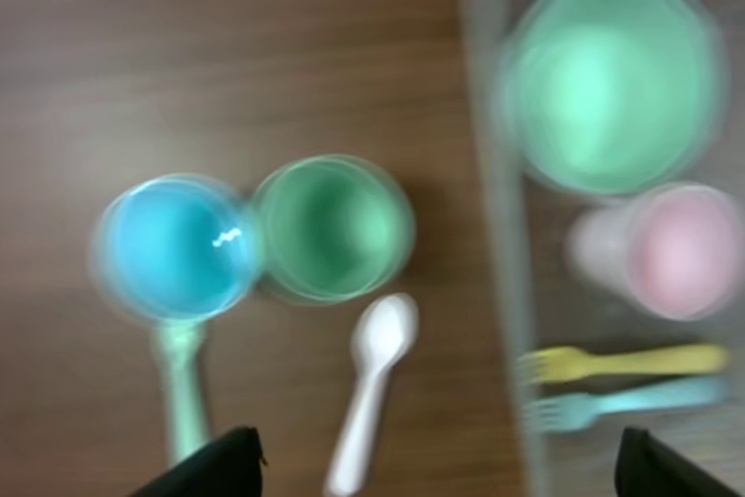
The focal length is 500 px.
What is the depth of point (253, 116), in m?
0.329
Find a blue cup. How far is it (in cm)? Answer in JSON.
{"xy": [175, 246], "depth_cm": 28.1}
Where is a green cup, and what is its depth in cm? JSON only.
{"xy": [331, 208], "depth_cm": 30.3}
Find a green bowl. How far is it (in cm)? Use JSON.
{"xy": [610, 92], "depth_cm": 32.5}
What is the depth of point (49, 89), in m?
0.319
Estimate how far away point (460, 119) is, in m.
0.337
